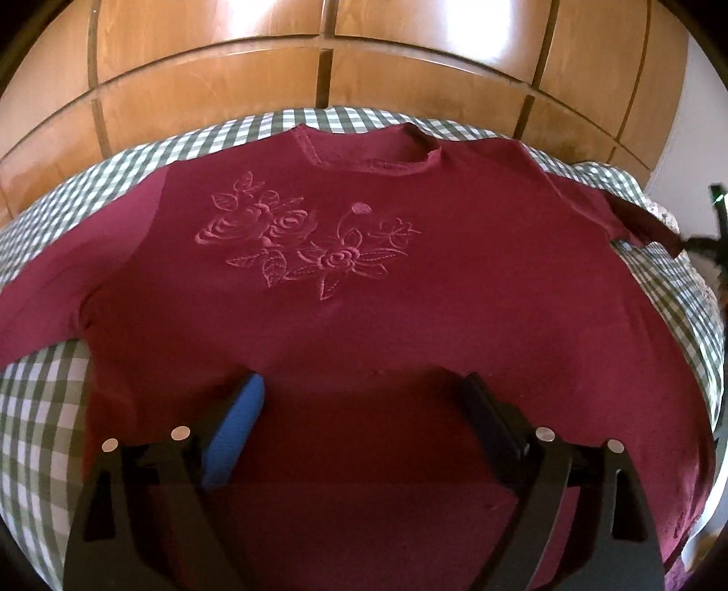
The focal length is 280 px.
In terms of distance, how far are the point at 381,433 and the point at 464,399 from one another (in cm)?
3.5

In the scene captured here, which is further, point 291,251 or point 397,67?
point 397,67

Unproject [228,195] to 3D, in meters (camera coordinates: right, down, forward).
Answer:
(-0.093, -0.075, 0.169)

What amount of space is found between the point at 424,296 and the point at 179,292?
120 millimetres

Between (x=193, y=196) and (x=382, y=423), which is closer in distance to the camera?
(x=382, y=423)

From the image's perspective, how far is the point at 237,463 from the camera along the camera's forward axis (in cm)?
7.8

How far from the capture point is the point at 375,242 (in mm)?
150

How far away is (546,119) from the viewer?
0.408 meters

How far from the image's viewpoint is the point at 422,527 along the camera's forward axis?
0.231ft

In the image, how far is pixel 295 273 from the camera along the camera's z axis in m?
0.132

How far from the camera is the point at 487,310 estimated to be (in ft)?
0.425

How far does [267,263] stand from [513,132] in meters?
0.570

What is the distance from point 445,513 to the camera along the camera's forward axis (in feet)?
0.243

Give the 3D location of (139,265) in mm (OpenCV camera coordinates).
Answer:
(-132, -22, 127)

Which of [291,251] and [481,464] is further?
[291,251]

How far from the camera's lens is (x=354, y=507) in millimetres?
74

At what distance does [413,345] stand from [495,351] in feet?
0.130

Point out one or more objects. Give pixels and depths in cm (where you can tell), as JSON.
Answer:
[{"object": "wooden panelled wardrobe", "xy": [319, 59]}, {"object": "green-and-white checked cloth", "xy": [41, 409]}, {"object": "maroon shirt", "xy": [346, 300], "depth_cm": 12.4}]
